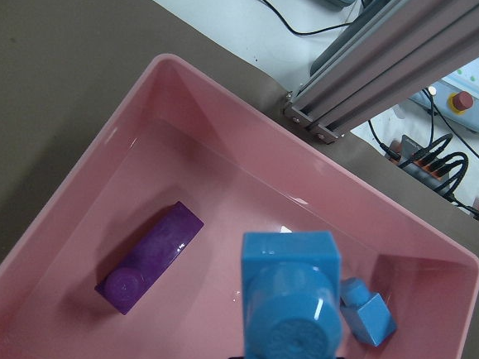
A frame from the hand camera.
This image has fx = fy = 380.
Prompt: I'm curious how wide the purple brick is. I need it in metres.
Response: I'd estimate 0.029 metres.

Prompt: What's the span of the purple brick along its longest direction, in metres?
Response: Roughly 0.097 metres at its longest.

